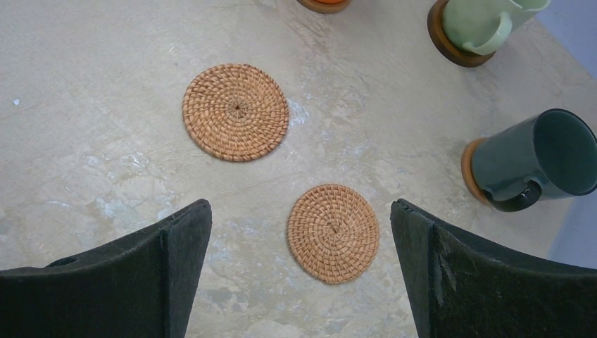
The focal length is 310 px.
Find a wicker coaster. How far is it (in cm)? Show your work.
Pixel: (235, 105)
Opposite edges: (183, 112), (288, 112)
Span in pixels = 288 - 183 = 105 px
Real span ≈ 10.5 cm
Depth = focal length × real span / span in pixels = 310 × 10.5 / 105 = 31.0 cm
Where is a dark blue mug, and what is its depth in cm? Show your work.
Pixel: (533, 162)
Opposite edges: (525, 121), (544, 199)
Span in pixels = √((544 - 525)² + (199 - 121)²) = 80 px
Real span ≈ 7.9 cm
Depth = focal length × real span / span in pixels = 310 × 7.9 / 80 = 30.6 cm
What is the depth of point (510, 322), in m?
0.07
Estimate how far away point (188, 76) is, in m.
0.31
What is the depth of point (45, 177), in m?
0.26
